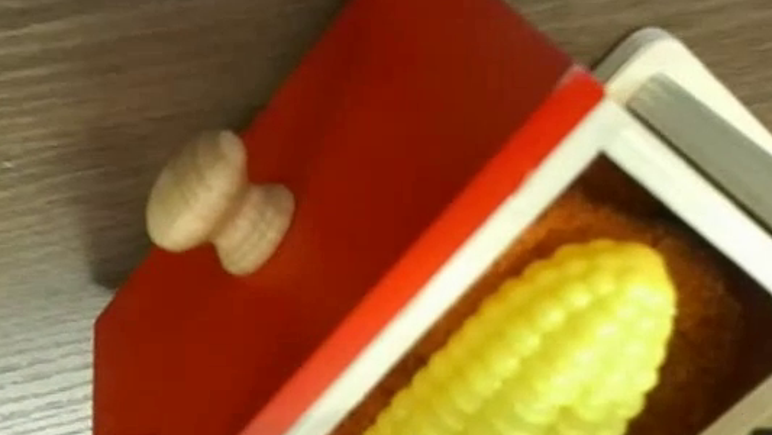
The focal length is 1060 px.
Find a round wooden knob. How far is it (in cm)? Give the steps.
Location: (210, 208)
Endpoints: (168, 162), (266, 260)
Apparent size = √((266 − 168)² + (260 − 162)²) = 139 px
Actual size ≈ 2.6 cm
Distance from the camera = focal length × actual size ÷ apparent size = 1060 × 2.6 ÷ 139 = 19.8 cm
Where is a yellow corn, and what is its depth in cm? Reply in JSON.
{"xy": [506, 418], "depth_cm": 17.4}
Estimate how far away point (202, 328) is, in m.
0.200
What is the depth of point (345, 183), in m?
0.181
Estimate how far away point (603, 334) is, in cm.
16.8
